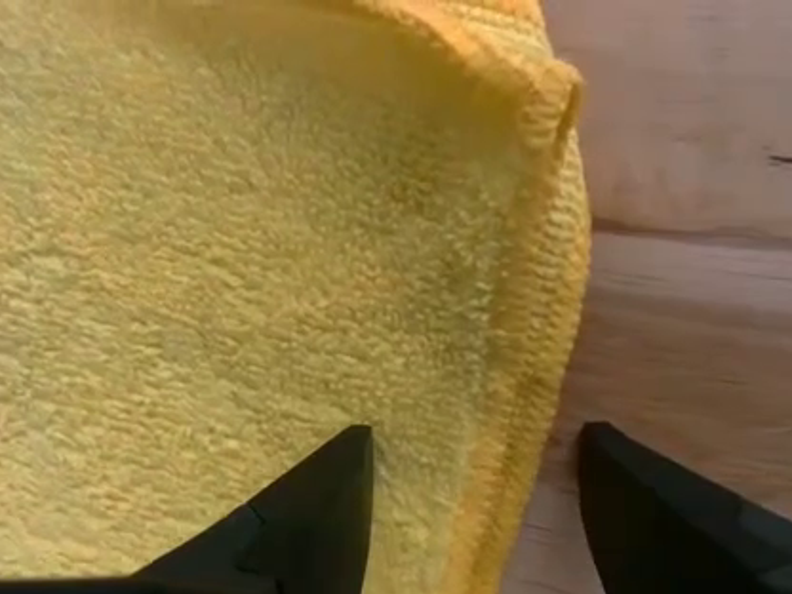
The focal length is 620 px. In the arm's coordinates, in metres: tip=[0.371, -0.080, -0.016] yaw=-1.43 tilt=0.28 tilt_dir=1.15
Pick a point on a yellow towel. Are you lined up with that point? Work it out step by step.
Yellow towel: at (197, 229)
Going straight down, the gripper lands at: (481, 450)
Gap right in the picture ≈ -0.049 m
Gap up in the picture ≈ 0.038 m
Picture right, in the arm's axes = (cos(yaw), sin(yaw)) = (cos(-1.43), sin(-1.43)) = (0.140, -0.990)
Picture up, in the arm's axes = (-sin(yaw), cos(yaw)) = (0.990, 0.140)
Move = gap right · picture right + gap up · picture up = -0.049 · (0.140, -0.990) + 0.038 · (0.990, 0.140) = (0.031, 0.054) m
Goal = tip + move = (0.371, -0.080) + (0.031, 0.054) = (0.402, -0.026) m
Length of the move = √(0.031² + 0.054²) = 0.062 m
Lined up (within 0.02 m)? 0.062 ≥ 0.02, so no
